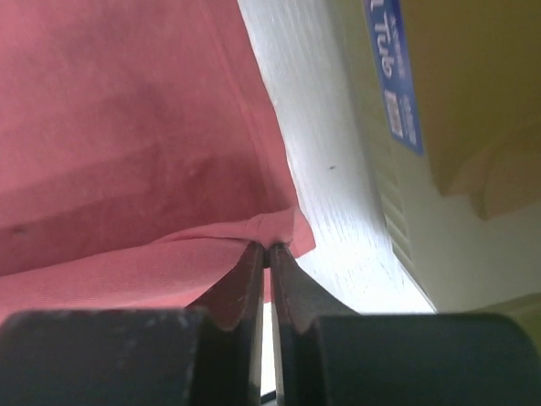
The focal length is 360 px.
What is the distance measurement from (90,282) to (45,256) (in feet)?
0.17

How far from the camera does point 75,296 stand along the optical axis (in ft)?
0.60

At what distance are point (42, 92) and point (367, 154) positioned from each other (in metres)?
0.19

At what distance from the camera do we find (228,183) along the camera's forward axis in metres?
0.21

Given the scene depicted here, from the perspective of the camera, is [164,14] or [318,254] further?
[318,254]

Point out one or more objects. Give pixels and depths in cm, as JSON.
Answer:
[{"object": "blue label", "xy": [395, 71], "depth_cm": 12.6}]

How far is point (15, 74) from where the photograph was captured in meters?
0.18

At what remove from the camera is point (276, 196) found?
21.6 cm

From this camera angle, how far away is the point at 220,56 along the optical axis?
18.6cm

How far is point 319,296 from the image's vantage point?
0.08 m

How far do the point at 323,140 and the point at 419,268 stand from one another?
9.3 centimetres

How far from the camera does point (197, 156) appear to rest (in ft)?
0.67

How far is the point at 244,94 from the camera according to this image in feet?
0.64

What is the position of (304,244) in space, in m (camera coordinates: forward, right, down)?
(0.249, 0.024, 0.029)

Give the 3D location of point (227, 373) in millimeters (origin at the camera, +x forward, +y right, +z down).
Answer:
(50, -6, 24)

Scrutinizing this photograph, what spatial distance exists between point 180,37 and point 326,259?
0.17 meters

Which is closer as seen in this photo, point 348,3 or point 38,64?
point 348,3

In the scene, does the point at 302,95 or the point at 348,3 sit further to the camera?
the point at 302,95
